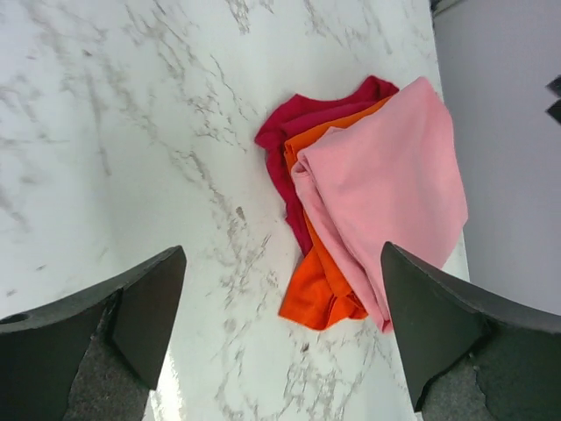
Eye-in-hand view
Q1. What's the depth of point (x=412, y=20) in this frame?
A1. Roughly 20.6in.

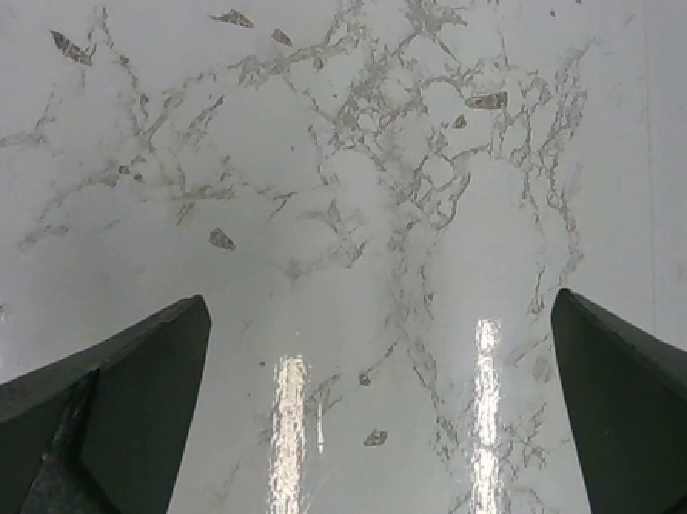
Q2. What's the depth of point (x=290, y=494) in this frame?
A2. Roughly 9.5in.

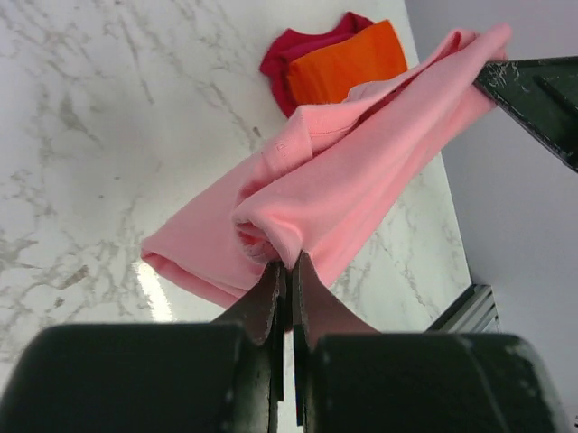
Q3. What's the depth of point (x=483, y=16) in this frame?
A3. Roughly 23.9in.

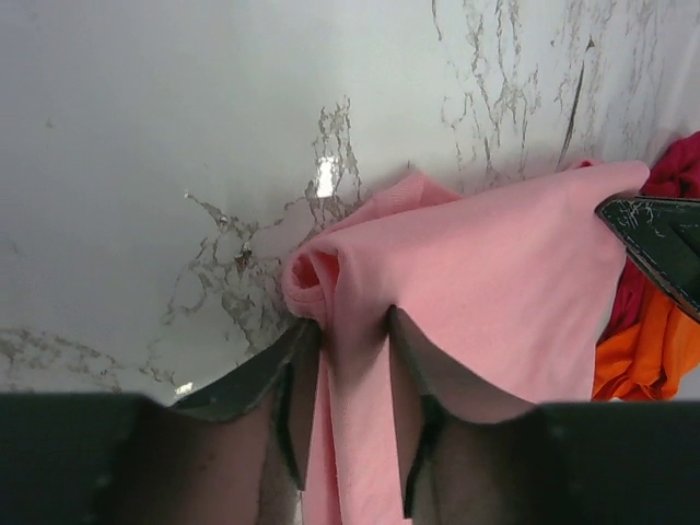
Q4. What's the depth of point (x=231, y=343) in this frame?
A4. Roughly 5.3in.

